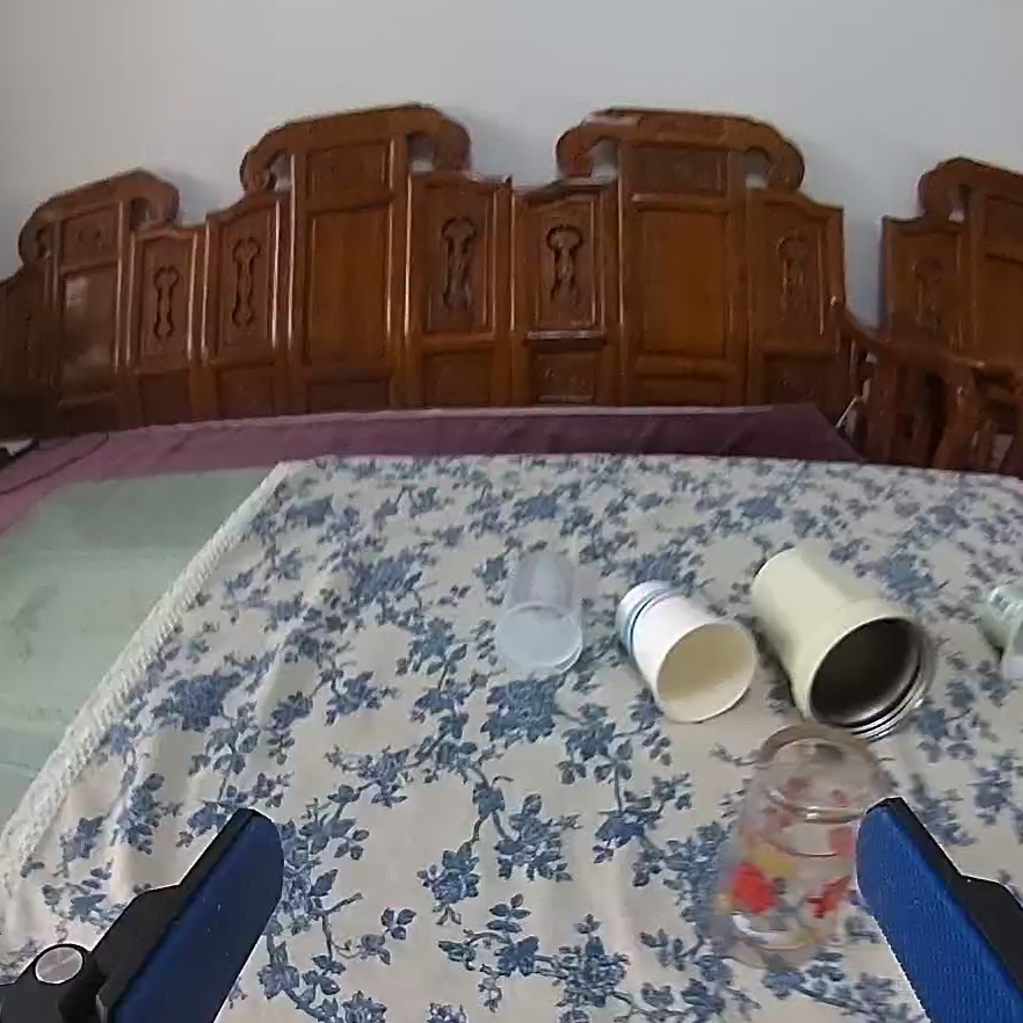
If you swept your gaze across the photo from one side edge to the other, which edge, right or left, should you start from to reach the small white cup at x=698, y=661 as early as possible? Right
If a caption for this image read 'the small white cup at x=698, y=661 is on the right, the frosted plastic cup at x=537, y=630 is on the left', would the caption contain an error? No
